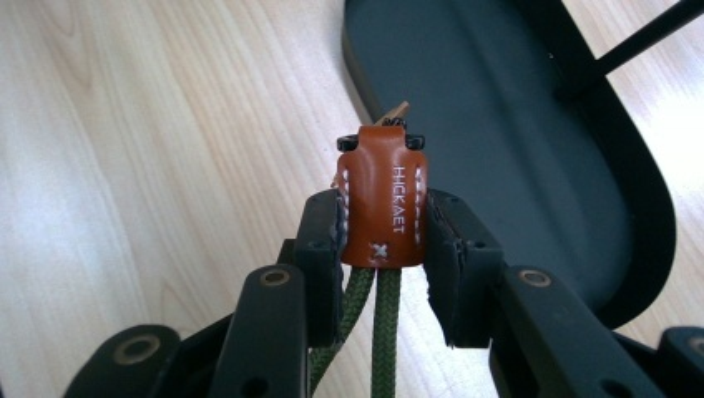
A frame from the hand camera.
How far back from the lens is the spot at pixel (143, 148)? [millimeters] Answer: 235
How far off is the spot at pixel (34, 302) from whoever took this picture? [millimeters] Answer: 214
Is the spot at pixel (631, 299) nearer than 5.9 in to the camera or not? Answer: nope
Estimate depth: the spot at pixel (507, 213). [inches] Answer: 9.9
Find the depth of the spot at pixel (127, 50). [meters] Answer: 0.245
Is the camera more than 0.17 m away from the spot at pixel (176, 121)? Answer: yep
